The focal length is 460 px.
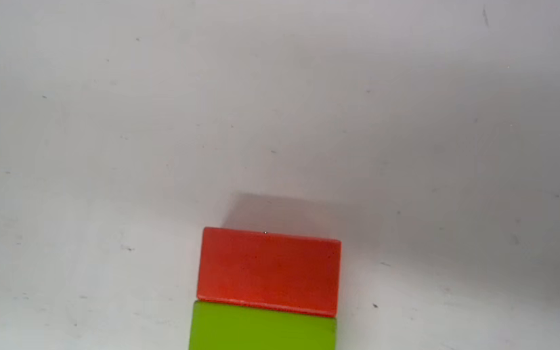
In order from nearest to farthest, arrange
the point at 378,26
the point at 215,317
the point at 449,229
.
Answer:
the point at 215,317
the point at 449,229
the point at 378,26

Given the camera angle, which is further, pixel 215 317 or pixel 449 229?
pixel 449 229

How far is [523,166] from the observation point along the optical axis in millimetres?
221

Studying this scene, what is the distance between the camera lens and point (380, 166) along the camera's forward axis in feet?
0.739

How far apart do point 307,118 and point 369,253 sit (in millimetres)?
69

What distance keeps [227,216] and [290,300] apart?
0.057 meters

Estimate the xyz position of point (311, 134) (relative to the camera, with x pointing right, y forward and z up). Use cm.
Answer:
(1.5, 23.0, 1.9)

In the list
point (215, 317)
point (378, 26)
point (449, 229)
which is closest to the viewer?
point (215, 317)

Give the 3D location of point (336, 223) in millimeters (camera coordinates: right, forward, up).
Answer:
(26, 222, -22)

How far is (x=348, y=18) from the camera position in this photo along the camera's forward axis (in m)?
0.241

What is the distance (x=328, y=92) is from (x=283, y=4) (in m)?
0.052

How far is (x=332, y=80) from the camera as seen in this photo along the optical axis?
0.235m

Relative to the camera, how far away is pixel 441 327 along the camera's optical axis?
8.25 inches

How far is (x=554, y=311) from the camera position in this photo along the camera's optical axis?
0.682 feet

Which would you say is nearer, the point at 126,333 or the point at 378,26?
the point at 126,333

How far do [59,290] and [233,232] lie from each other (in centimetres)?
10.3

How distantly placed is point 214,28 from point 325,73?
64 millimetres

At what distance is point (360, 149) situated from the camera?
0.227 metres

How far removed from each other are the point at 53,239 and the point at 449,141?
8.07 inches

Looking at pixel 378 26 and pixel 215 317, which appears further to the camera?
pixel 378 26

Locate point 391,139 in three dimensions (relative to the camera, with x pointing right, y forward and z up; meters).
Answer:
(0.053, 0.227, 0.016)

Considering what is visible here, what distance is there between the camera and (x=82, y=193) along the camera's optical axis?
0.234 m

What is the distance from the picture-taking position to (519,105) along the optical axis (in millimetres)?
226
